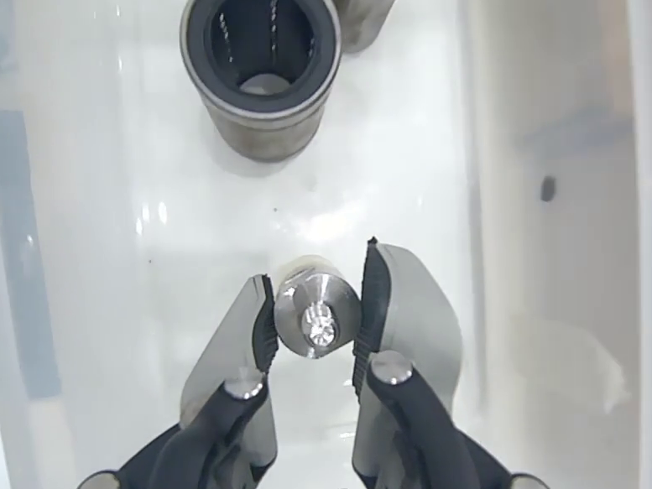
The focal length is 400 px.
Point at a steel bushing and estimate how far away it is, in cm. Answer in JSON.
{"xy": [262, 36], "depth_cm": 15.6}
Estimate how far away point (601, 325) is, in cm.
13.6
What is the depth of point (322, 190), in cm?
20.1
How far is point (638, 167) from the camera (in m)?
0.114
